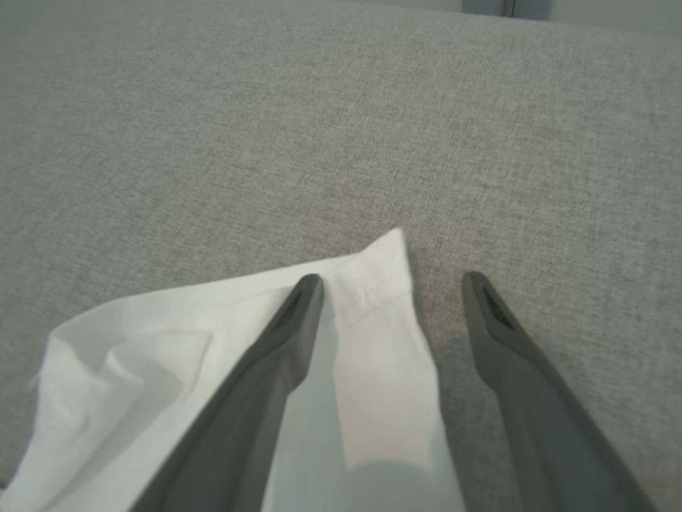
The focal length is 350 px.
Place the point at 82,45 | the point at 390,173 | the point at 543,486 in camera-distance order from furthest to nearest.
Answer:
the point at 82,45, the point at 390,173, the point at 543,486

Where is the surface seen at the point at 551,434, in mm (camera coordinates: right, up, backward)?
(39, -33, -60)

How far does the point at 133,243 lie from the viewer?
0.14 metres

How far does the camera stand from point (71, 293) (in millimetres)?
136

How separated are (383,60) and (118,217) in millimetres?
127

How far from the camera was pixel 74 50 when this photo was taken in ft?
0.65

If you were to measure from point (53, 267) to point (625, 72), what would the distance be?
9.44 inches

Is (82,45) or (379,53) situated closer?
(379,53)

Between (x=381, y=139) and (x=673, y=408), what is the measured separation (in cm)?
12.6

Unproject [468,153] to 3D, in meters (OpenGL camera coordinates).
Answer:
(0.048, 0.038, -0.126)

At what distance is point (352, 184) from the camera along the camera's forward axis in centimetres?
12.9

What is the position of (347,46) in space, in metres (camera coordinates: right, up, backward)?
(0.003, 0.095, -0.157)

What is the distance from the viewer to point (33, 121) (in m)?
0.18

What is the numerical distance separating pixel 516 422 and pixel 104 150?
18.4 cm

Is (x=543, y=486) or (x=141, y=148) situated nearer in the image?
(x=543, y=486)

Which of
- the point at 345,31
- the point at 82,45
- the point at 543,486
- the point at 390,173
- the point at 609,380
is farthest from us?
the point at 82,45

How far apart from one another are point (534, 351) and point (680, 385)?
55 mm

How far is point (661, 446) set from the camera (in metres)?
0.08

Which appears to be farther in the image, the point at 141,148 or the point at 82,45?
the point at 82,45

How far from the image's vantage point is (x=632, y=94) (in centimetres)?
12.3

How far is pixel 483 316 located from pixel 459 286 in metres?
0.02

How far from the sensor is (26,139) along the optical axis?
6.85 inches

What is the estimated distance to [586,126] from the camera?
0.12 meters
